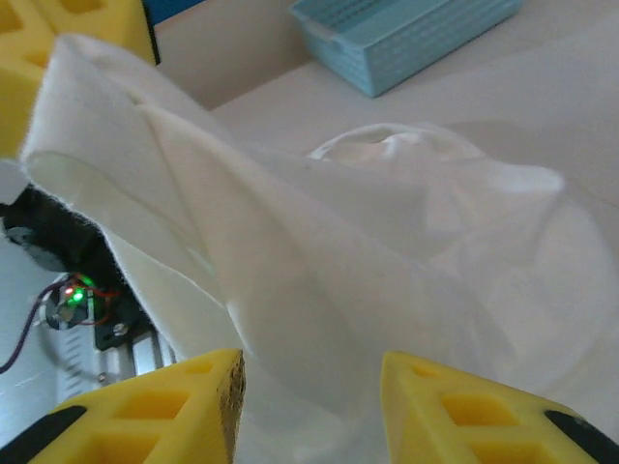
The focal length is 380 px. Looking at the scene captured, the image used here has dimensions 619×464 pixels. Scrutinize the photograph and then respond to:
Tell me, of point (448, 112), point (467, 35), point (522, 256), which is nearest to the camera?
point (522, 256)

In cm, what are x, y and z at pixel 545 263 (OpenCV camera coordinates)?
(20.0, 2.6, 31.7)

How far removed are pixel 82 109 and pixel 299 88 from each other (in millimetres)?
555

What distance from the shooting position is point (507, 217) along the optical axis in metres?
0.34

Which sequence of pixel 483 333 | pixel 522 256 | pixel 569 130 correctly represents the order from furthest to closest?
pixel 569 130, pixel 522 256, pixel 483 333

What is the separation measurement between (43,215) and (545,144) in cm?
51.3

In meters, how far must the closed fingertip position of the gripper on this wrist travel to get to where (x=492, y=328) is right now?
0.25

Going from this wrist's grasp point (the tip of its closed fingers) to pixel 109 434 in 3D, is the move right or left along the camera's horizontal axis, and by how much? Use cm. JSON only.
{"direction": "left", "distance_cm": 3.2}

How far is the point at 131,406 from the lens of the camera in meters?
0.07

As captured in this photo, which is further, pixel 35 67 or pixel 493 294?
pixel 493 294

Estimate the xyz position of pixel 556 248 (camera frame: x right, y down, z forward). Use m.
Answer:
(0.213, 0.014, 0.322)

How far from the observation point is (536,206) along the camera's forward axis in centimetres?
34.2

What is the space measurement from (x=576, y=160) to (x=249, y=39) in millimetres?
514

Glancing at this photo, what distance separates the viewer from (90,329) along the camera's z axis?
1.403 feet

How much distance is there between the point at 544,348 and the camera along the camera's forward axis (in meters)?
0.27

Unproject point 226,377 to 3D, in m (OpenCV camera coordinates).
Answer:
(-0.017, 0.030, 0.078)

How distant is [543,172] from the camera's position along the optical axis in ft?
1.15

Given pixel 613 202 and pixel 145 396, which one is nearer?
pixel 145 396

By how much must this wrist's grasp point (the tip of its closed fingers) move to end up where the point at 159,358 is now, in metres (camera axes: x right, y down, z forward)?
(-0.152, 0.095, 0.290)

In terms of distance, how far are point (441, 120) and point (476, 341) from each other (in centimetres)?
29.1

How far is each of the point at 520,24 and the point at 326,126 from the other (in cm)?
31.8

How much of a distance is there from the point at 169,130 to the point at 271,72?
25.05 inches

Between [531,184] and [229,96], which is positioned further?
[229,96]

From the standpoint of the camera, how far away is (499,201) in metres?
0.35

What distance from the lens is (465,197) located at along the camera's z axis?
37.1 cm

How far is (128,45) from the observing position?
94 millimetres

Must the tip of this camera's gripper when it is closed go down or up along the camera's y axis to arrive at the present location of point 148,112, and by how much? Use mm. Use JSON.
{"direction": "up", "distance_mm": 61}
